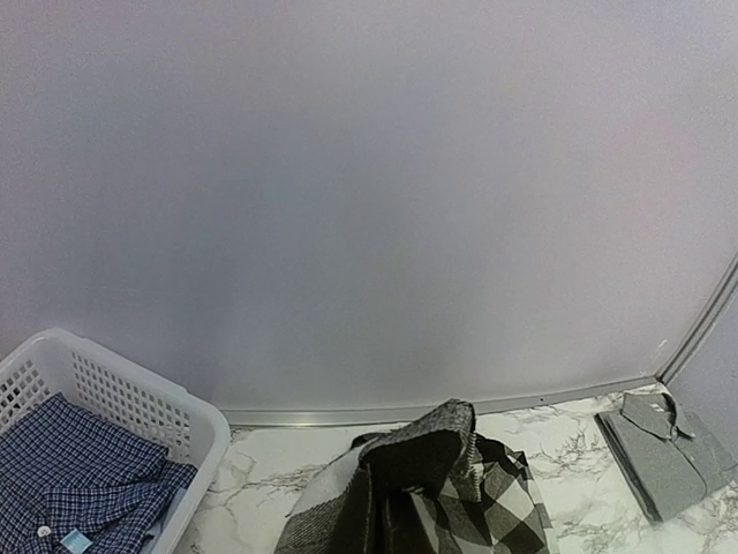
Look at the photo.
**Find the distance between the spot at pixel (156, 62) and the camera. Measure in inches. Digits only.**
8.9

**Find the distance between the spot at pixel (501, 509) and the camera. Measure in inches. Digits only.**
14.7

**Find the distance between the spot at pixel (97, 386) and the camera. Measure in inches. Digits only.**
13.0

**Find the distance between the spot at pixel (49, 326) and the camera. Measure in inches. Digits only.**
12.8

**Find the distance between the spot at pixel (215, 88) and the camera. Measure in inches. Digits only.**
9.9

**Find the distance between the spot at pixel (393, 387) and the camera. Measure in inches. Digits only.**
19.1

